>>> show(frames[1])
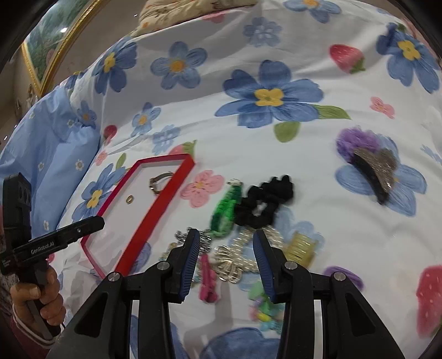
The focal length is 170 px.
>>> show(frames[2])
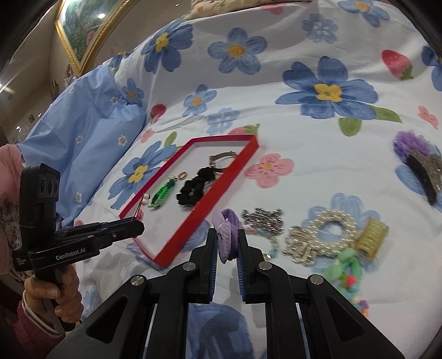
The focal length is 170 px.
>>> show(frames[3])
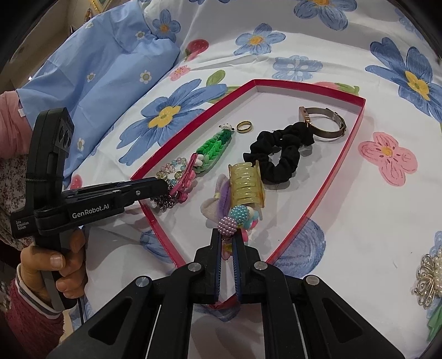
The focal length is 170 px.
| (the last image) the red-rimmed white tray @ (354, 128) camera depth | 12.9 centimeters |
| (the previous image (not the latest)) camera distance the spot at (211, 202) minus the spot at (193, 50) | -15.5 centimeters |
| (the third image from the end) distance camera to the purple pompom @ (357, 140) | 19.8 centimeters |
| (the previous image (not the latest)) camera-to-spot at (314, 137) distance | 26.8 centimeters |
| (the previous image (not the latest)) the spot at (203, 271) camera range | 7.6 centimeters |
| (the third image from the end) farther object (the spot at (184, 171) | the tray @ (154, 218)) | the spot at (184, 171) |
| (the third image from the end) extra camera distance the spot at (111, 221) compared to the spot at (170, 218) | 6.4 centimeters |
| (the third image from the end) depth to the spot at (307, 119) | 30.2 centimeters |
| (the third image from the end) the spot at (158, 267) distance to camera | 7.3 centimeters |
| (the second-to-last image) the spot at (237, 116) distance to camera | 43.3 centimeters |
